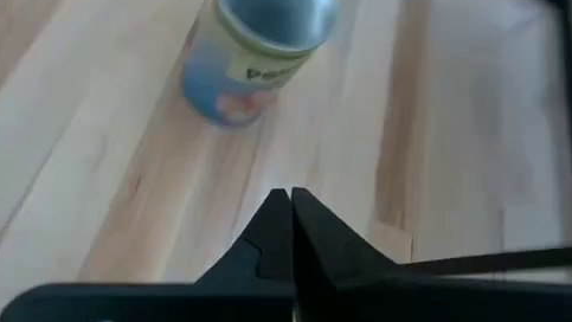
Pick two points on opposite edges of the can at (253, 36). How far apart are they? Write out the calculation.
Actual span ≈ 5.8 cm
Edge pixels: (212, 1), (295, 72)
Apparent span = √((295 - 212)² + (72 - 1)²) = 109 px
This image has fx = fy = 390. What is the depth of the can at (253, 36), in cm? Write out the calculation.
Distance from the camera = focal length × actual span / apparent span = 390 × 5.8 / 109 = 20.8 cm
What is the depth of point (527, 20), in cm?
45.0
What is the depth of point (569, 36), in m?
0.452
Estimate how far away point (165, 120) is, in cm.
26.0
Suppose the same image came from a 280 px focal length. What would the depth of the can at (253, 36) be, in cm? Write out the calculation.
Distance from the camera = focal length × actual span / apparent span = 280 × 5.8 / 109 = 14.9 cm
